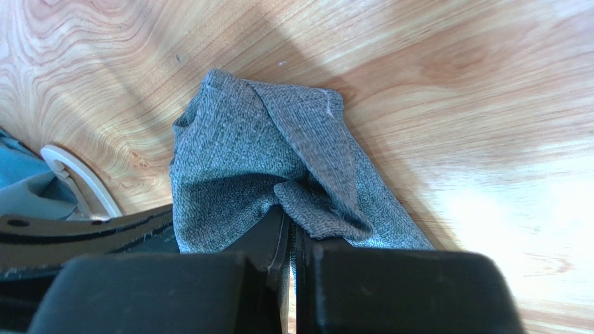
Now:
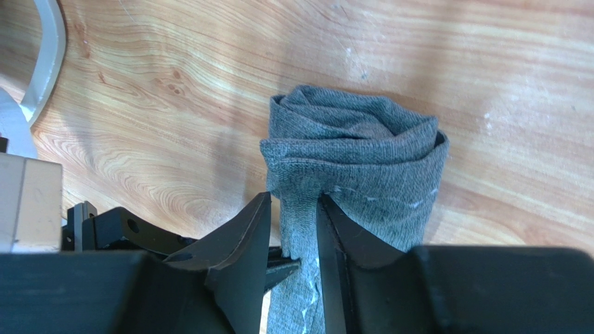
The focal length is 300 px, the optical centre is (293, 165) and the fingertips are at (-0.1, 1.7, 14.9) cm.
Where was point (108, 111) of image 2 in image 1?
[144, 204]
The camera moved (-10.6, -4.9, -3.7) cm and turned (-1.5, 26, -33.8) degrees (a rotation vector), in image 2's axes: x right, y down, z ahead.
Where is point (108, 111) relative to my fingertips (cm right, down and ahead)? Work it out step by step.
In image 1: (144, 204)
Lens distortion: small
With the camera's turn undone = (144, 204) rotated by (1.5, -26, 33.8) degrees = (-79, 29)
Parallax in x = -79 - 108 = -187 px
Pixels from centre = -79 - 293 = -372 px
Depth = (focal length * move right - pixels from centre * move ahead) / parallax = (300 * (-10.6) - (-372) * (-3.7)) / (-187) = (-3180 - 1376.4) / (-187) = -4556.4 / (-187) = 24.4 cm
Right of the camera ≈ -15.2 cm
Down from the camera ≈ -4.5 cm
From the fingertips = (right, down, depth) - fingertips = (-15.2, -4.5, 24.4) - (-0.1, 1.7, 14.9) = (-15.1, -6.2, 9.5) cm
If I closed now, would that point be between the fingertips? no
